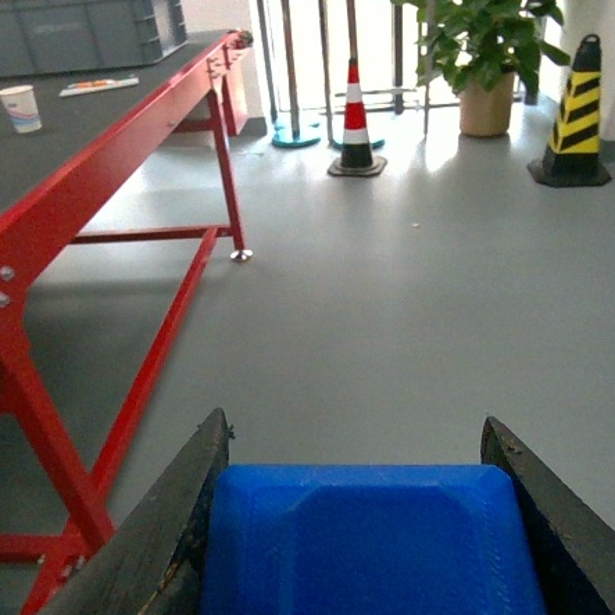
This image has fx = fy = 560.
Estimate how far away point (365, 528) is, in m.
0.072
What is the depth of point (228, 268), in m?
2.191
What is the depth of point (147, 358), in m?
1.542
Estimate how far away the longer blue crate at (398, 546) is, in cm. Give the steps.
Real span ≈ 3.9 cm
Endpoints: (208, 546), (526, 546)
Apparent span = 526 - 208 = 318 px
Distance from the camera = focal length * real span / apparent span = 560 * 3.9 / 318 = 6.9 cm
